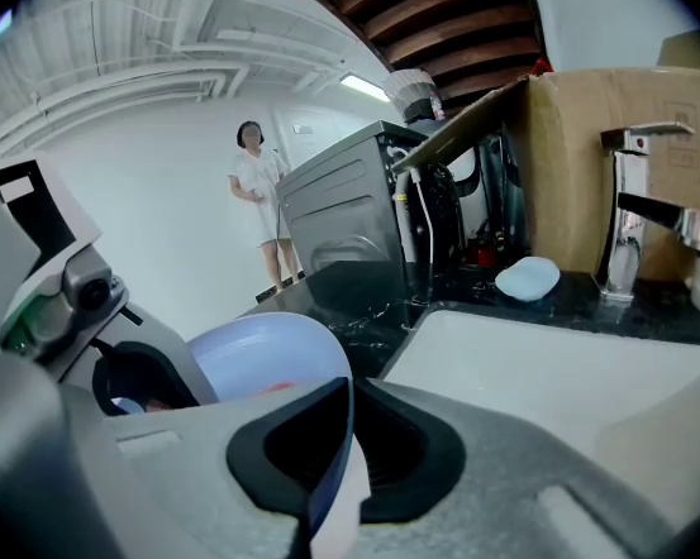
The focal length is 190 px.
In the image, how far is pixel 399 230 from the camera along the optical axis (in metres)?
0.476

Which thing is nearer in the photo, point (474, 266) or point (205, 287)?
point (474, 266)

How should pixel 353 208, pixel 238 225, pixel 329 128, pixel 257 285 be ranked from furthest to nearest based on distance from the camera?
pixel 329 128, pixel 257 285, pixel 238 225, pixel 353 208

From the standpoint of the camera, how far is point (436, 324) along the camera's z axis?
0.195 meters

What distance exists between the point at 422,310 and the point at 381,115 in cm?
440.0

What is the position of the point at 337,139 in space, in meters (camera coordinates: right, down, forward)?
(-0.191, -2.061, 2.482)

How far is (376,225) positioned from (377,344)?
38.8 cm

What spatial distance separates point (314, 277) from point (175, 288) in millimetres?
1701

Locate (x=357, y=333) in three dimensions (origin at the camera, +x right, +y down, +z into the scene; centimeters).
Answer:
(0.8, 5.8, 20.1)

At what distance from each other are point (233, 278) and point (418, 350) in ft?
6.420

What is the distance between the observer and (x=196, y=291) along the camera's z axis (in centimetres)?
146.7

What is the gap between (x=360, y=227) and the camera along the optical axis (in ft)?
1.768

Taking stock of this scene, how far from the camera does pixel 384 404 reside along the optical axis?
7.6cm

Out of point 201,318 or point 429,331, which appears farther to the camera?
point 201,318

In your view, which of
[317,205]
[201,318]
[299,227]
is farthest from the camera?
[201,318]

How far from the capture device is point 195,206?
139.5cm

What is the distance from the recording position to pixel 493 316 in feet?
0.573

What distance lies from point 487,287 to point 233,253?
1.993 metres

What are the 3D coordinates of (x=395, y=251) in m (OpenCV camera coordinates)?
(0.121, -0.077, 0.502)

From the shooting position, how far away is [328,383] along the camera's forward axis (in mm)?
99

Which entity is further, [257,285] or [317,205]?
[257,285]

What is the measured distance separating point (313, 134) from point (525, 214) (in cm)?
254.8

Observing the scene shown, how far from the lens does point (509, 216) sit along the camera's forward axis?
0.915 meters
